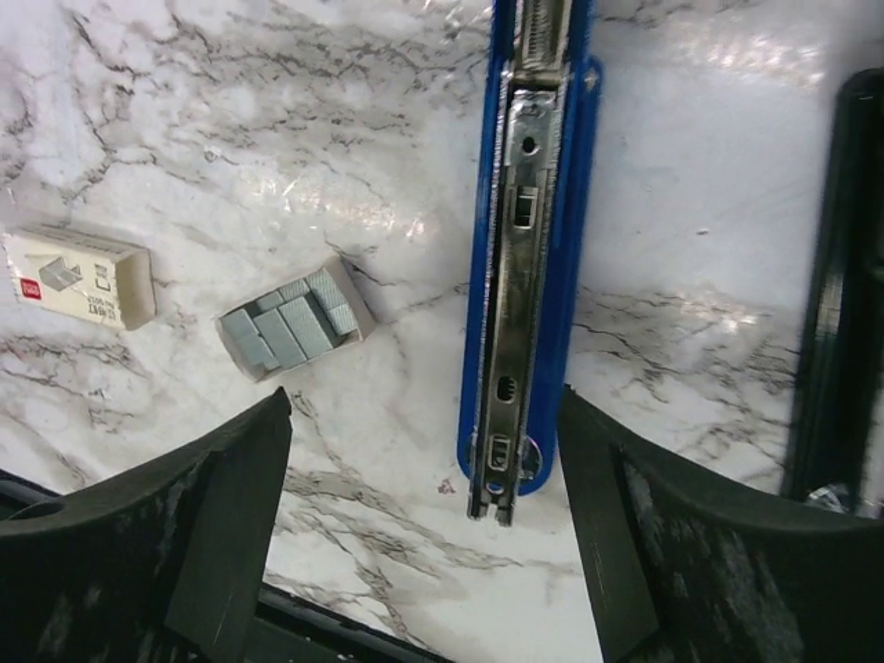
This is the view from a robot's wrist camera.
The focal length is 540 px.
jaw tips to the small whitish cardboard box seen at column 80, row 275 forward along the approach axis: 7.2 centimetres
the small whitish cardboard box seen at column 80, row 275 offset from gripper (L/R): 13.5 centimetres left
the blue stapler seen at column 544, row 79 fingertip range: 8.8 centimetres
